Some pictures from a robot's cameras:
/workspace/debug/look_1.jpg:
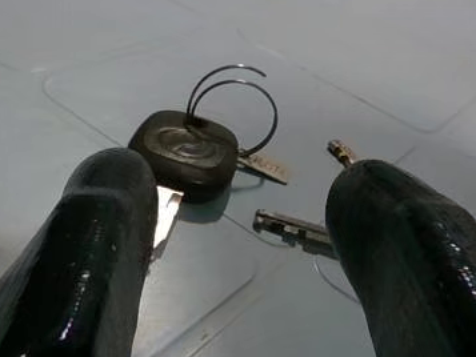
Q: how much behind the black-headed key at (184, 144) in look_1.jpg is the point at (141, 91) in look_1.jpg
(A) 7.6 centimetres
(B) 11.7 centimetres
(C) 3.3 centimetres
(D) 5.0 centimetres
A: (C) 3.3 centimetres
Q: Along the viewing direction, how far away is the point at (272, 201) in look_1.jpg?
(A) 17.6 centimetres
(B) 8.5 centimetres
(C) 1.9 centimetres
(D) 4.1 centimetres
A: (A) 17.6 centimetres
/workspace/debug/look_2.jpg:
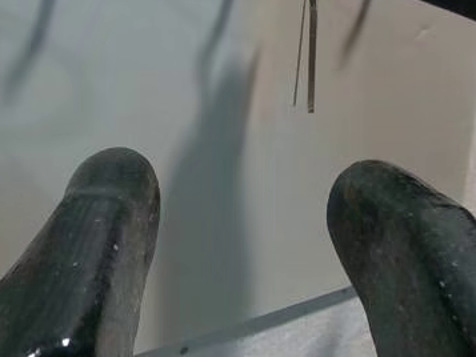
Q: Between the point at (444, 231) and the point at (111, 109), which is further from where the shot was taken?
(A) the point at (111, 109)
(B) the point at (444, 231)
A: (A) the point at (111, 109)
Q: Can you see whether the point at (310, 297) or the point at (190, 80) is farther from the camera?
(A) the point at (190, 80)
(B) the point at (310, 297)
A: (B) the point at (310, 297)
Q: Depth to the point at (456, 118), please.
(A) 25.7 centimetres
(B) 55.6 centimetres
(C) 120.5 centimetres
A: (A) 25.7 centimetres
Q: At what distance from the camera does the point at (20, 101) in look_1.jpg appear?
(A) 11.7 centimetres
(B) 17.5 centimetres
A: (B) 17.5 centimetres
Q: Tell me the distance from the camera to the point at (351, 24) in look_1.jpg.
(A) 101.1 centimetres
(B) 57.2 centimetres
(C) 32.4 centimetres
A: (C) 32.4 centimetres
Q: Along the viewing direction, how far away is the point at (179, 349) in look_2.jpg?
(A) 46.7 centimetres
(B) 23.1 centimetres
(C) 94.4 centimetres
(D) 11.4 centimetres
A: (B) 23.1 centimetres
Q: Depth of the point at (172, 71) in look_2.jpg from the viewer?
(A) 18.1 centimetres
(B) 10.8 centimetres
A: (A) 18.1 centimetres
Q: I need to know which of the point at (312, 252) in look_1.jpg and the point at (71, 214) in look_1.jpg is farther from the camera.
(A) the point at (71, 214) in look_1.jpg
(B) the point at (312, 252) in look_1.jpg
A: (B) the point at (312, 252) in look_1.jpg
